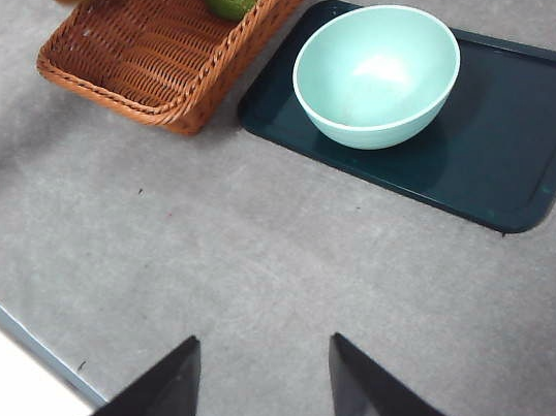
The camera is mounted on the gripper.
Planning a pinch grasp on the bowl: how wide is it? 12.0 cm
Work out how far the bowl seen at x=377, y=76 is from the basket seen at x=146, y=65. 23.9 cm
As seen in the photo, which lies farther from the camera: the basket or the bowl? The basket
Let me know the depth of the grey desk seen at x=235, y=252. 37.6 cm
